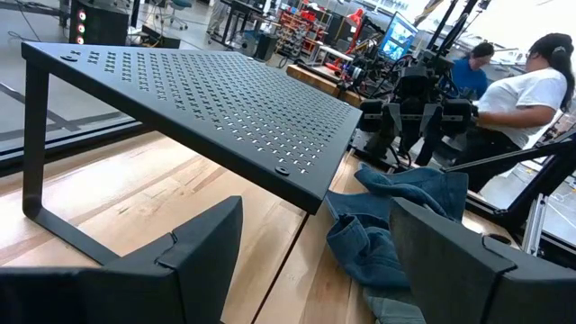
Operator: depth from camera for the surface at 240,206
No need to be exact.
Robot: about 10 cm
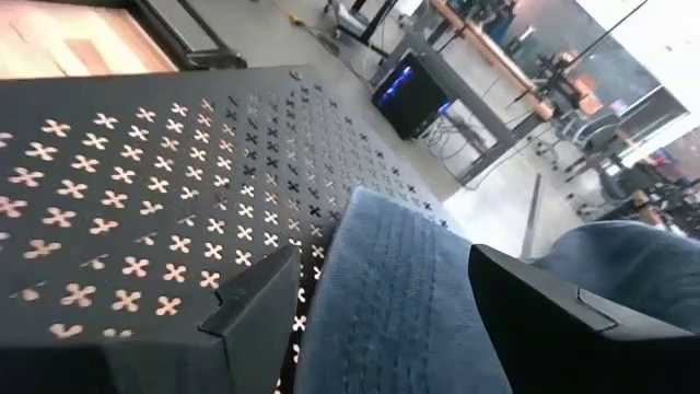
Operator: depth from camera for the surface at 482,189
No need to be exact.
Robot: about 317 cm
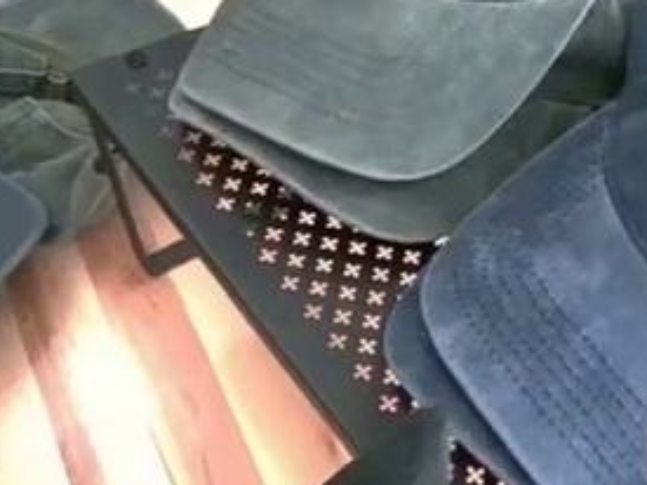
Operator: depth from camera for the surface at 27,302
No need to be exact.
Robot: about 49 cm
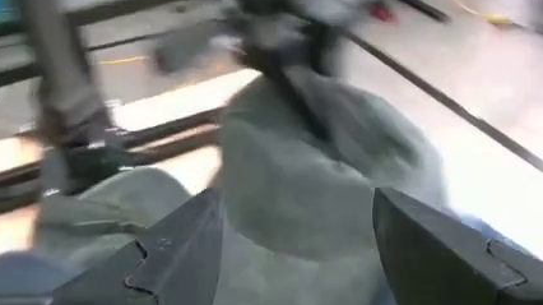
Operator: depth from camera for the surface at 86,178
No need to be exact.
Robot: about 60 cm
